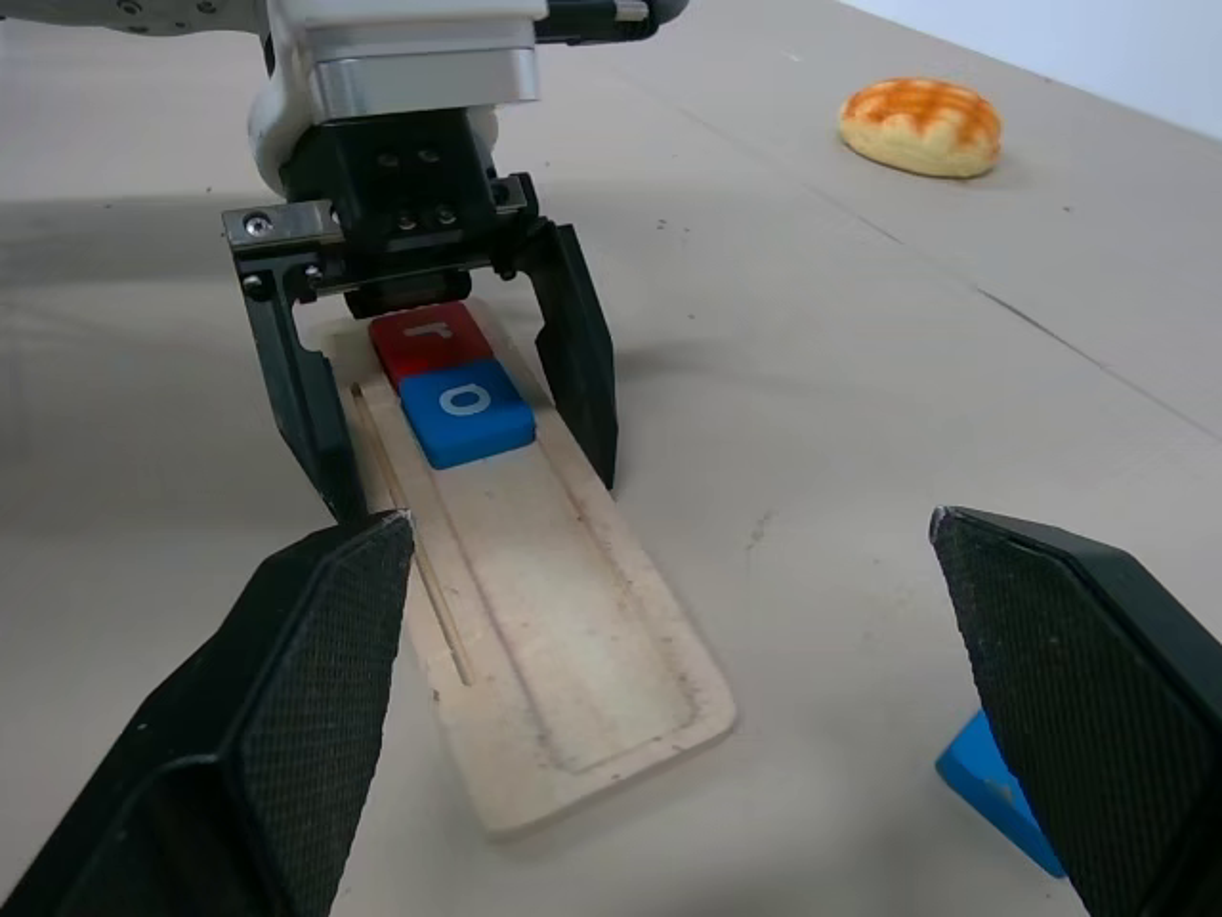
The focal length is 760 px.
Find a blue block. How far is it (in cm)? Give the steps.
Position in the image: (468, 415)
Edges: (413, 427), (519, 396)
Size in the image = sqrt((519 - 413)**2 + (427 - 396)**2) = 110 px
Real size ~ 3.1 cm
Depth = focal length * real size / size in the image = 760 * 3.1 / 110 = 21.4 cm
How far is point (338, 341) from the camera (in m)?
0.249
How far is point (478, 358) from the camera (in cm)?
23.2
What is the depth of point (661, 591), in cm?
18.6
